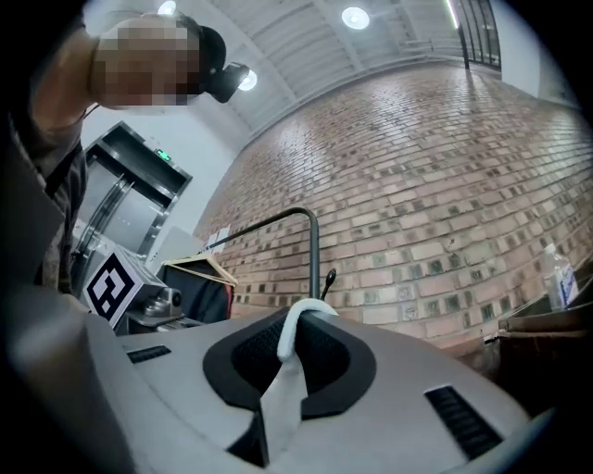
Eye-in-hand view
please estimate depth for the rail near column 314, row 244
Approx. 37.3 cm.
please estimate depth for the spot at column 359, row 237
Approx. 54.3 cm.
please estimate depth for the spot at column 389, row 310
Approx. 36.5 cm.
please estimate depth for the spot at column 216, row 193
Approx. 252.9 cm.
please estimate depth for the spot at column 210, row 214
Approx. 197.8 cm.
please estimate depth for the spot at column 229, row 227
Approx. 128.7 cm.
Who's farther from the camera here, the spot at column 292, row 172 or the spot at column 235, row 218?
The spot at column 235, row 218.
What distance is there between the rail near column 314, row 244 and the spot at column 229, row 227?
Approx. 116.1 cm.
